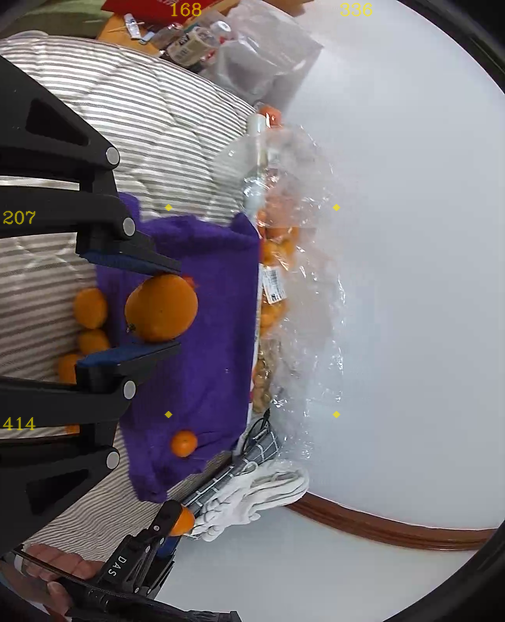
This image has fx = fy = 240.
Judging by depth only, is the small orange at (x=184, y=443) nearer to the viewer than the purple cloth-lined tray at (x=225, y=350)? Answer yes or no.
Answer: yes
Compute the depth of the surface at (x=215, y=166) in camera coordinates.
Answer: About 27.8 centimetres.
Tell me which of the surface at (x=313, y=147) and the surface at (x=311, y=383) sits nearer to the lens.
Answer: The surface at (x=313, y=147), it seems.
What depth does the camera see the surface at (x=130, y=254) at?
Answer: It's roughly 7.6 centimetres from the lens.
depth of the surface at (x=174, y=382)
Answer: Roughly 28.7 centimetres.
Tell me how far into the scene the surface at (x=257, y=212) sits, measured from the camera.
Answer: The surface at (x=257, y=212) sits about 31.9 centimetres away.
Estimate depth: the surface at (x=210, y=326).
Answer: It's about 32.3 centimetres away.
